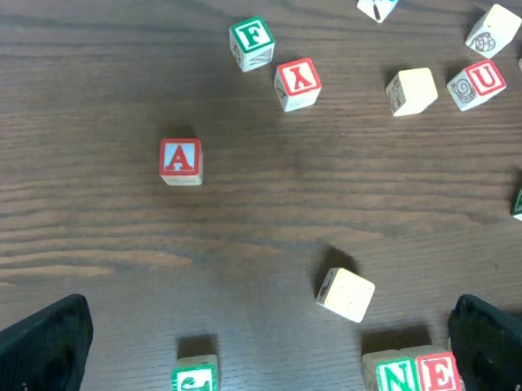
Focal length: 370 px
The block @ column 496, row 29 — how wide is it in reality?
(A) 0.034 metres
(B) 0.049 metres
A
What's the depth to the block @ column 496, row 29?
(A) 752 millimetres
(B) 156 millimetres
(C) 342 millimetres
C
